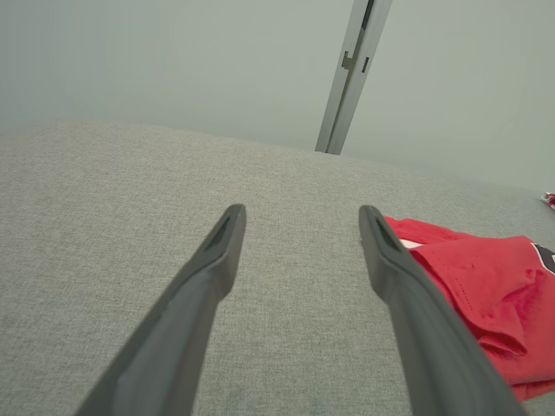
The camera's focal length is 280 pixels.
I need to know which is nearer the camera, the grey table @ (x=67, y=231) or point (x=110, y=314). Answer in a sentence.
Of the grey table @ (x=67, y=231) and point (x=110, y=314), the camera is closer to point (x=110, y=314).
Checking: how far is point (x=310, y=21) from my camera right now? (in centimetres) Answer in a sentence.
The depth of point (x=310, y=21) is 59.2 centimetres.
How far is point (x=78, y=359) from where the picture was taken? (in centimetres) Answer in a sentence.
Point (x=78, y=359) has a depth from the camera of 16.7 centimetres.
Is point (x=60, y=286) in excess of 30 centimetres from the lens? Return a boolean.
False
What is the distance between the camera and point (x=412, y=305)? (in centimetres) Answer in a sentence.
In this image, the depth of point (x=412, y=305) is roughly 6.5 centimetres.
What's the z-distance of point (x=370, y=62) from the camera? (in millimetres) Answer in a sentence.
Point (x=370, y=62) appears at a camera distance of 646 millimetres.
